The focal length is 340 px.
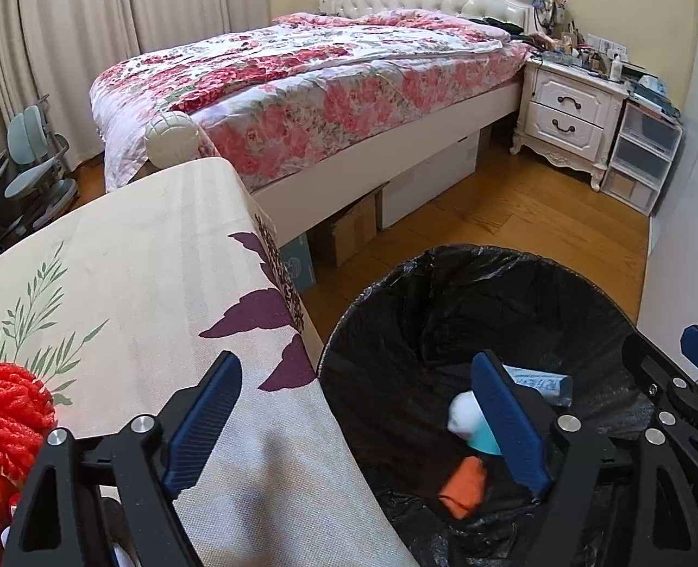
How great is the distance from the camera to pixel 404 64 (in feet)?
2.451

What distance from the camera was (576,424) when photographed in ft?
0.214

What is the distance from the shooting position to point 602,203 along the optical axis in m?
1.235

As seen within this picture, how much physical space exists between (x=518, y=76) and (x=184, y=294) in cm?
169.1

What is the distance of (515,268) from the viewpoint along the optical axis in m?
0.275

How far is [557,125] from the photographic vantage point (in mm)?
1258

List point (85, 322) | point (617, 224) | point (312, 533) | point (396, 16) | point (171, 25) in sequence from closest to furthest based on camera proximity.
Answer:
point (312, 533)
point (85, 322)
point (617, 224)
point (396, 16)
point (171, 25)

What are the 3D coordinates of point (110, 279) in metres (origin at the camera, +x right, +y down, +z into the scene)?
(-0.162, -0.001, 0.186)

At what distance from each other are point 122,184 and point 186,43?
2526 mm

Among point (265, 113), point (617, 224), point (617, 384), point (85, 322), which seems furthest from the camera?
point (617, 224)

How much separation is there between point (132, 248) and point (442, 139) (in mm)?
1075

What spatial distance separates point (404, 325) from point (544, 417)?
20.7 centimetres

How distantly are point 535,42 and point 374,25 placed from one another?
2.897ft

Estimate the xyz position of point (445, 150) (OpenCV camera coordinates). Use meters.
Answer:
(0.360, -0.498, 1.153)

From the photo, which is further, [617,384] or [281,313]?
[617,384]

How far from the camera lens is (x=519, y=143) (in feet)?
4.892

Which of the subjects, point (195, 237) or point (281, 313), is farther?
point (195, 237)

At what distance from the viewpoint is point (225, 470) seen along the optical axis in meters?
0.112

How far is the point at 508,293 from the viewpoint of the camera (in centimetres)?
29.0

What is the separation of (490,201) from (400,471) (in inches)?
50.52

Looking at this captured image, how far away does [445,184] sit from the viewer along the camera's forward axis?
4.238 ft

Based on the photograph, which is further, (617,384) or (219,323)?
(617,384)

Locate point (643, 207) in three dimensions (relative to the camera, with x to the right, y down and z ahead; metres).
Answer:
(1.466, -0.357, 1.157)
